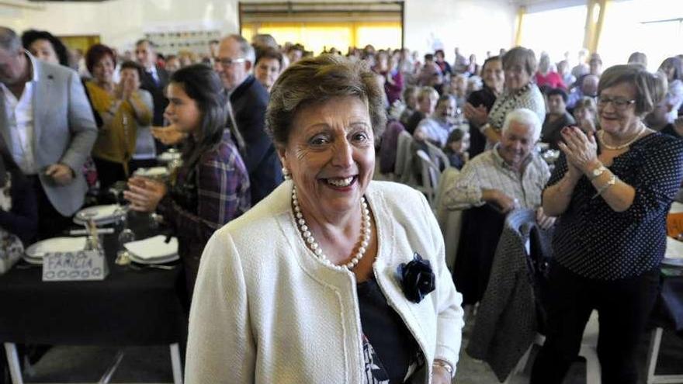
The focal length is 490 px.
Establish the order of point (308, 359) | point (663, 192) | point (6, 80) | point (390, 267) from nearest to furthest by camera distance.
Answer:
point (308, 359), point (390, 267), point (663, 192), point (6, 80)

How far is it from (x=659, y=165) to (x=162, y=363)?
2.43m

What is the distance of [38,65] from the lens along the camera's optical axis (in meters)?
2.47

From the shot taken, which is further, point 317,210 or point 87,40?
point 87,40

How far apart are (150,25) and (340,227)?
45.5ft

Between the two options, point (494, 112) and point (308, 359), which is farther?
point (494, 112)

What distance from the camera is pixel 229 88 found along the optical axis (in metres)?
2.82

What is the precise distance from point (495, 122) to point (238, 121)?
1.67m

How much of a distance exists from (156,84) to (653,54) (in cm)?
942

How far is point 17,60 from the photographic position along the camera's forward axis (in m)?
2.36

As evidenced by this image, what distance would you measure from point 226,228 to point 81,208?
2.13m

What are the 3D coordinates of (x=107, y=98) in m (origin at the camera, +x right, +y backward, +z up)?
(-1.61, -3.40, 0.64)

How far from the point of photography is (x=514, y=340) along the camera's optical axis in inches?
84.3

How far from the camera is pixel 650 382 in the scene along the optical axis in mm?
2357

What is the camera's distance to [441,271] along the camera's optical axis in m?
1.26

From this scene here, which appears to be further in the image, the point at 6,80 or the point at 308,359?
the point at 6,80

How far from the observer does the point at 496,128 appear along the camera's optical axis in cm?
320

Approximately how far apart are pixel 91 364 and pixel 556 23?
14.0 meters

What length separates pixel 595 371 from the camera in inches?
79.4

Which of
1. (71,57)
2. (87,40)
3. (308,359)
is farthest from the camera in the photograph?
(87,40)

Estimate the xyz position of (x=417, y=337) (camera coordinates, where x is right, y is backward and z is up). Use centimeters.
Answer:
(16, -106, -31)

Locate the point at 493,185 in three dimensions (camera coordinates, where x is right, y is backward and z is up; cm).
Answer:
(78, -255, 4)

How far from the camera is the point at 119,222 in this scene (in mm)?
2377
